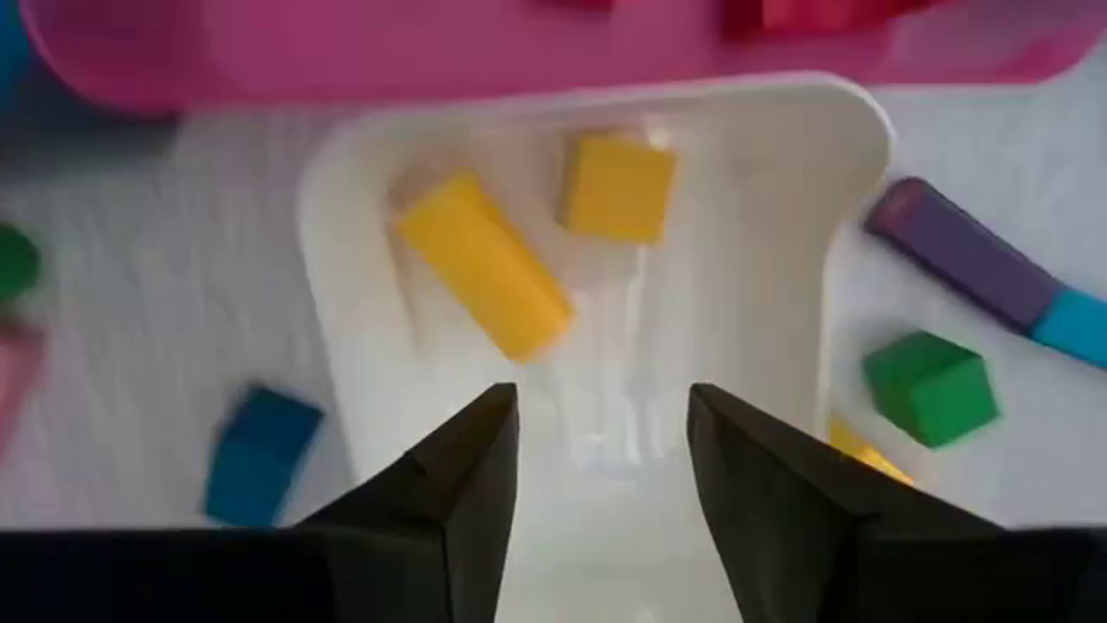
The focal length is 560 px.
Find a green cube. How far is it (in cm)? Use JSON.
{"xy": [931, 386], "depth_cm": 20.5}
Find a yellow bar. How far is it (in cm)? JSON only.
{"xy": [485, 263], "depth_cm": 18.0}
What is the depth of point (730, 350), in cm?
22.4
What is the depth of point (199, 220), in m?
0.198
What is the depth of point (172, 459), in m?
0.223
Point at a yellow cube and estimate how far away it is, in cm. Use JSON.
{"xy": [618, 186], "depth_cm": 17.7}
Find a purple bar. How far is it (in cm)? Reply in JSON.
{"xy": [960, 251], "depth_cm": 20.8}
